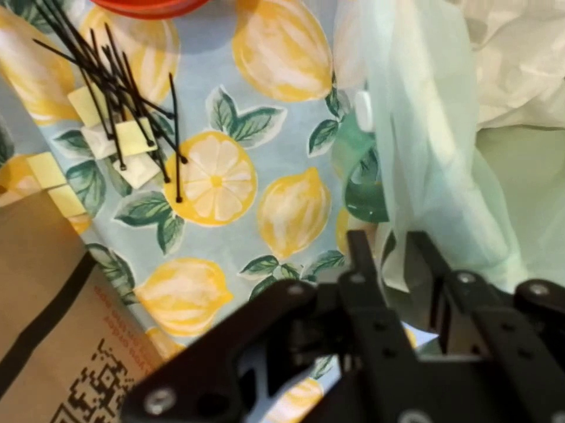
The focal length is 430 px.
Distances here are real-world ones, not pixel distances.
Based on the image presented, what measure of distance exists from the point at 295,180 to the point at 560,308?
25.3 centimetres

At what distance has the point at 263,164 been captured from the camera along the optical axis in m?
0.34

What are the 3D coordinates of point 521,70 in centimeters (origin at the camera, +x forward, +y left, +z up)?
(21.1, -12.1, 7.2)

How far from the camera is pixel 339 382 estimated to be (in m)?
0.09

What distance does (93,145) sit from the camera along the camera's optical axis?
31.6cm

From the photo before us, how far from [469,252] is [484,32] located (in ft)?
0.39

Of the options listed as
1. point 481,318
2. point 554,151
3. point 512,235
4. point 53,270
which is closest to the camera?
point 481,318

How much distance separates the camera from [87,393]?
11.20 inches

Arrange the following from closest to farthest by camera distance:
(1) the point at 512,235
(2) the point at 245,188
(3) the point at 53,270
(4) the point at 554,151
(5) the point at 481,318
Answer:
(5) the point at 481,318, (1) the point at 512,235, (4) the point at 554,151, (3) the point at 53,270, (2) the point at 245,188

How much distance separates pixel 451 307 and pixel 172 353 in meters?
0.32

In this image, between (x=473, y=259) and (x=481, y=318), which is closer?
(x=481, y=318)

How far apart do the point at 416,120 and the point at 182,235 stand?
0.834 feet

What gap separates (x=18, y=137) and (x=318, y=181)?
0.22 meters

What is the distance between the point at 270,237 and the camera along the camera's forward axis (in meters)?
0.36

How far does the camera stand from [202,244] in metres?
0.35

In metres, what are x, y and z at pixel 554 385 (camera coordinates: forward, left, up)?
(0.075, -0.049, -0.031)

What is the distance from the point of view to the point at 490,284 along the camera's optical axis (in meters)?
0.12

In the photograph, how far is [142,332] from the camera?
0.37 m

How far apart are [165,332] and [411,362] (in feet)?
1.06

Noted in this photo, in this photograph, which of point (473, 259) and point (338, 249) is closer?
point (473, 259)

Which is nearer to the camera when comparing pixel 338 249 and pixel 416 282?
pixel 416 282

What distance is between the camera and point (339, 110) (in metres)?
0.33

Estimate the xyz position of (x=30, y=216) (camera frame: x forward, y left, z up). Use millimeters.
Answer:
(303, 169, -3)
